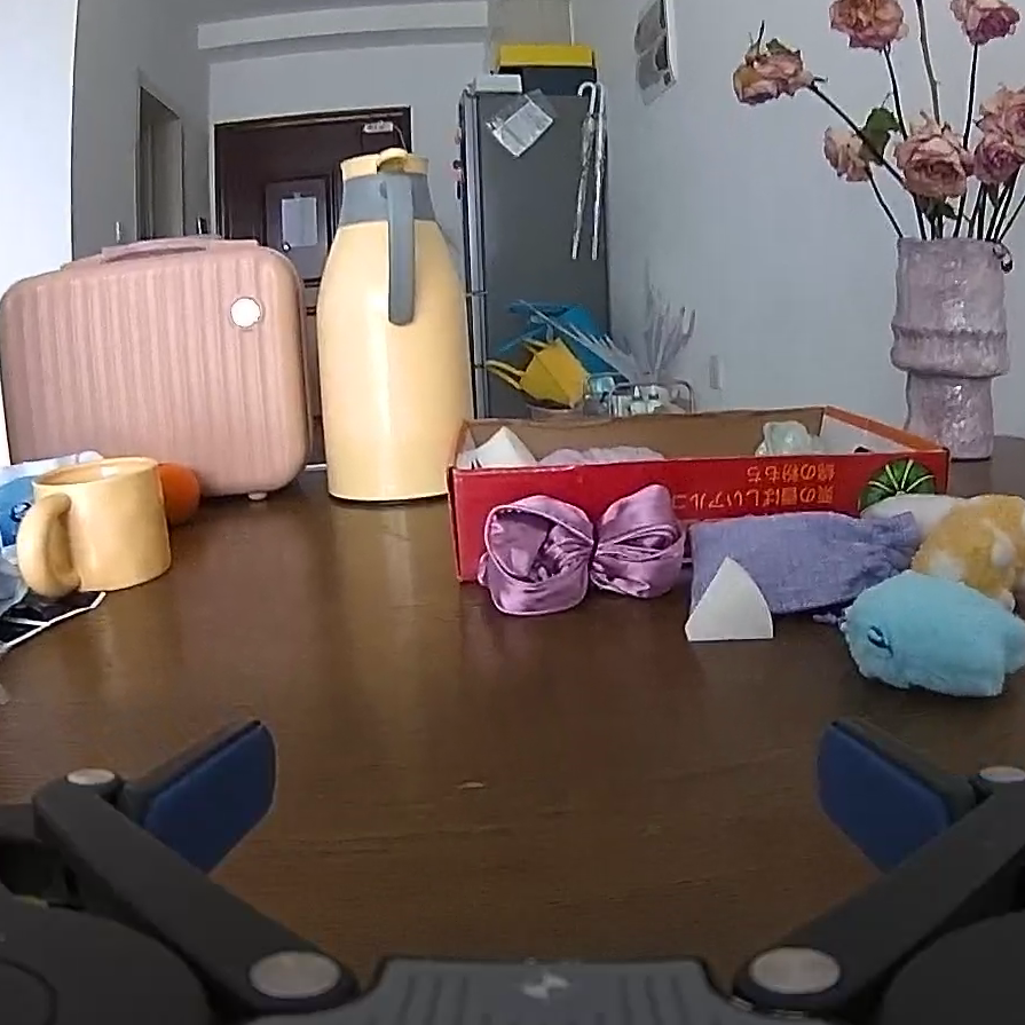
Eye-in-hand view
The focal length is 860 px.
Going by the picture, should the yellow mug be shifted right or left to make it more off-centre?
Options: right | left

left

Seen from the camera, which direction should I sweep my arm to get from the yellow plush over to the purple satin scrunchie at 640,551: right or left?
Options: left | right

left

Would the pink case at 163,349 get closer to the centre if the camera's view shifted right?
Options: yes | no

no

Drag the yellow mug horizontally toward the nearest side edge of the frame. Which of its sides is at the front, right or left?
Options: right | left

left

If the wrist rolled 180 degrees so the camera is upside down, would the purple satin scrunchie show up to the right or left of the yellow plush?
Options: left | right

right

